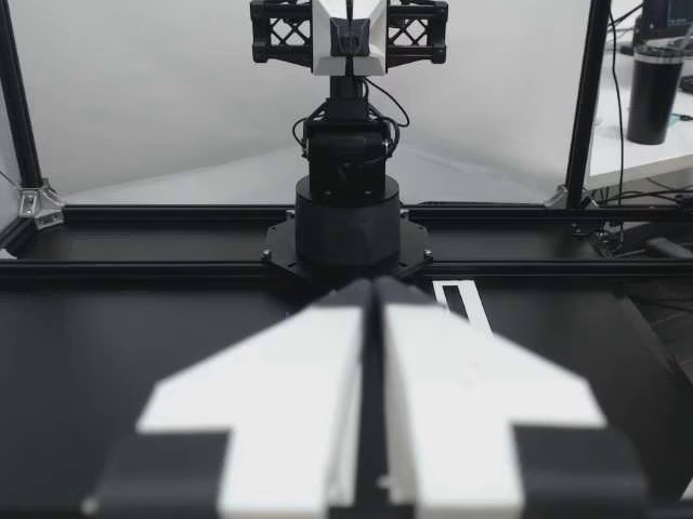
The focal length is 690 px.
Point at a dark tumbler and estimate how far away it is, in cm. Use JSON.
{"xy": [657, 69], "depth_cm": 114.2}
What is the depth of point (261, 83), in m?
0.974
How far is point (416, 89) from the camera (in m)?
0.974
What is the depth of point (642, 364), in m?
0.614
